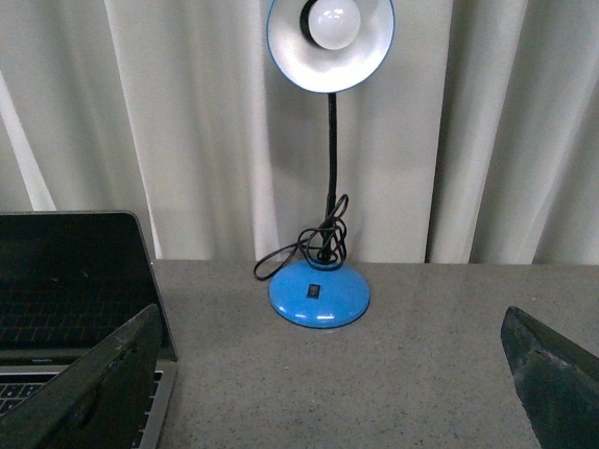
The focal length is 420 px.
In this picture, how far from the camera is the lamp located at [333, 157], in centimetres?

52.0

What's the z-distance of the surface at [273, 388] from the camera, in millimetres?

448

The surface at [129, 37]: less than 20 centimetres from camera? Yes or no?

no

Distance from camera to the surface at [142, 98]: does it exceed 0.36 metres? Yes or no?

yes

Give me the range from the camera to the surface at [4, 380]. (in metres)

0.452

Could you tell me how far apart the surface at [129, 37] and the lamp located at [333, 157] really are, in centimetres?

28.0

